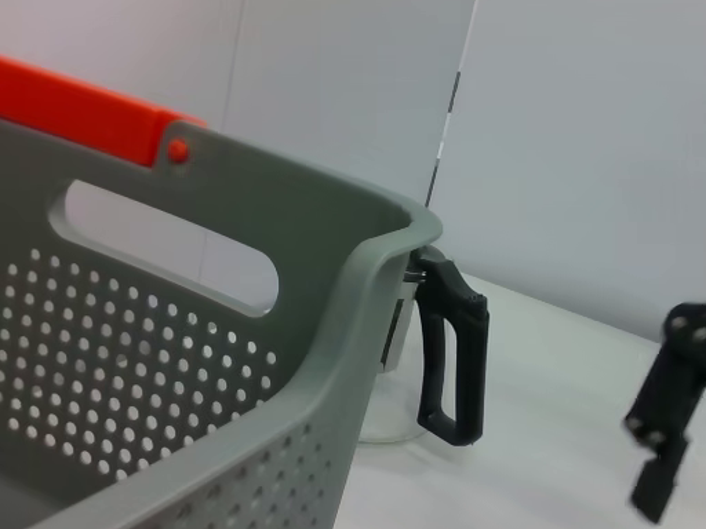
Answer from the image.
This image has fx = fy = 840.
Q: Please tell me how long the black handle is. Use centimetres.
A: 10.9
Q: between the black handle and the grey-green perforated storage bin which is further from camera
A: black handle
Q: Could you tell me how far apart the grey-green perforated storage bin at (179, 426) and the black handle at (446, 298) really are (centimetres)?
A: 18.1
